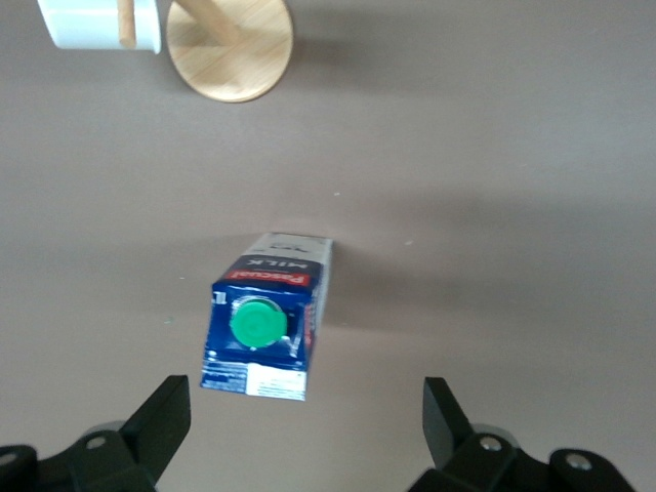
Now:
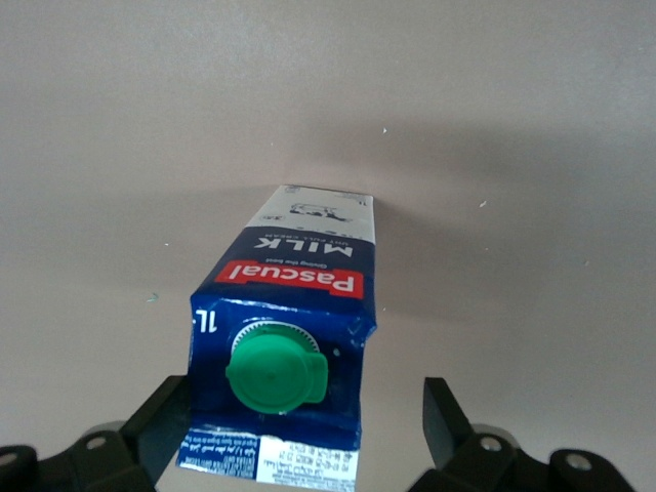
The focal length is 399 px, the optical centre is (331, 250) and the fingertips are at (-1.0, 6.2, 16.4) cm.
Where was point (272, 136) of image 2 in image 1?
[258, 199]
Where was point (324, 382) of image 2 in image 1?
[284, 328]
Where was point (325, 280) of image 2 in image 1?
[286, 277]
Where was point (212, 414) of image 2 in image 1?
[221, 352]
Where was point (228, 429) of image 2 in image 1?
[230, 361]
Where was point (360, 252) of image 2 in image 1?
[311, 267]
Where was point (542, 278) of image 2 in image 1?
[458, 296]
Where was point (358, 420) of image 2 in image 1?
[305, 355]
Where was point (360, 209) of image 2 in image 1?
[318, 246]
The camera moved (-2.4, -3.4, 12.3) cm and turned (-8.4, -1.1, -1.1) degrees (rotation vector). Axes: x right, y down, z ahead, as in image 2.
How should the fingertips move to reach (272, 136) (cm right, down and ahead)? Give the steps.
Match in image 1: (258, 199)
Lens distortion: small
Without the rotation = (258, 199) rotated by (8.4, 1.1, 1.1) degrees = (265, 137)
Disparity in x = 265 − 272 = -7 px, too small to triangulate
Estimated depth ≈ 30.4 cm
Right of the camera = (x − centre x) × depth ÷ focal length = (272 − 331) × 30.4 ÷ 399 = -4.5 cm
Down from the camera = (y − centre y) × depth ÷ focal length = (136 − 250) × 30.4 ÷ 399 = -8.7 cm
From the fingertips = (right, down, depth) − fingertips = (-4.5, -8.7, 30.4) − (-1.0, 6.2, 16.4) = (-3.5, -14.9, 14.0) cm
Is that point where the fingertips would close? no
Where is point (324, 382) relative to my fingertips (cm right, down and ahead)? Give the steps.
Match in image 1: (284, 328)
Lens distortion: small
Without the rotation = (284, 328) rotated by (8.4, 1.1, 1.1) degrees = (292, 268)
Disparity in y = 268 − 382 = -114 px
Pixels from centre = 268 − 250 = 18 px
Depth = (focal length × move down − pixels from centre × move ahead) ÷ disparity = (399 × (-3.4) − 18 × 12.3) ÷ (-114) = (-1356.6 − 221.4) ÷ (-114) = -1578 ÷ (-114) = 13.8 cm
Right of the camera = (x − centre x) × depth ÷ focal length = (324 − 331) × 13.8 ÷ 399 = -0.2 cm
Down from the camera = (y − centre y) × depth ÷ focal length = (382 − 250) × 13.8 ÷ 399 = 4.6 cm
From the fingertips = (right, down, depth) − fingertips = (-0.2, 4.6, 13.8) − (-1.0, 6.2, 16.4) = (0.8, -1.6, -2.6) cm
Is that point where the fingertips would close? maybe
